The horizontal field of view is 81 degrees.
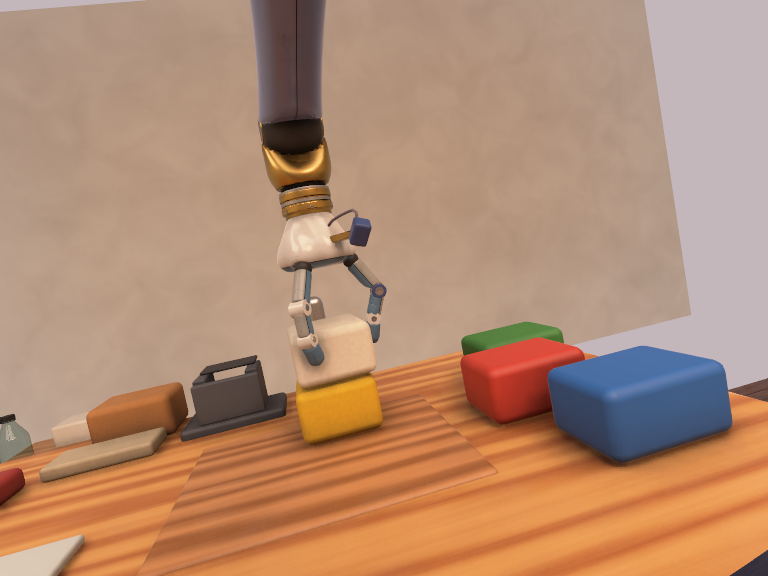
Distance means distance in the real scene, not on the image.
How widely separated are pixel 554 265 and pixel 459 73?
168.0 cm

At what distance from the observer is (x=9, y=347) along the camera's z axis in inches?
114.36

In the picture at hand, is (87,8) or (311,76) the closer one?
(311,76)

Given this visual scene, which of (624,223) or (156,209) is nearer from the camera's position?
(156,209)

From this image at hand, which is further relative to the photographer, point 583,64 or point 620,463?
point 583,64

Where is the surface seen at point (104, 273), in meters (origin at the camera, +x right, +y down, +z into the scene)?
(-1.873, -0.097, 2.998)

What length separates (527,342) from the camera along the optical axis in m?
0.520

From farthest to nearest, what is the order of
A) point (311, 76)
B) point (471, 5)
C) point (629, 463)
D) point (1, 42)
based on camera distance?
point (471, 5), point (1, 42), point (311, 76), point (629, 463)

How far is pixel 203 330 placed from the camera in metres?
3.130

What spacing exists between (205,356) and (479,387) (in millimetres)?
3013

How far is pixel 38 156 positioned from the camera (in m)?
2.903

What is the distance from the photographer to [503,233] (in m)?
3.537

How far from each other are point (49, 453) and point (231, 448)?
0.347 m

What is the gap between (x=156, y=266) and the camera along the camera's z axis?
3.059 m

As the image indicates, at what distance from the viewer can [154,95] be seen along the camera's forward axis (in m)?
3.024

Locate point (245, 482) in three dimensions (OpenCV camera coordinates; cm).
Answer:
(-13.3, 18.7, 43.0)

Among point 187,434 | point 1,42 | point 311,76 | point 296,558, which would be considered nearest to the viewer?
point 296,558

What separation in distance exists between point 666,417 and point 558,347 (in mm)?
143

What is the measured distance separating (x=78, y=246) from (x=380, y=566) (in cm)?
338.9

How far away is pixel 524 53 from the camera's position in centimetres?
352.5

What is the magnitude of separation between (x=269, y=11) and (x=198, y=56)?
3257 mm

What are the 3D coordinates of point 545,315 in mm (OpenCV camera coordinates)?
(1310, 223, 3629)

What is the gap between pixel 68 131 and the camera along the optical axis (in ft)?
9.619
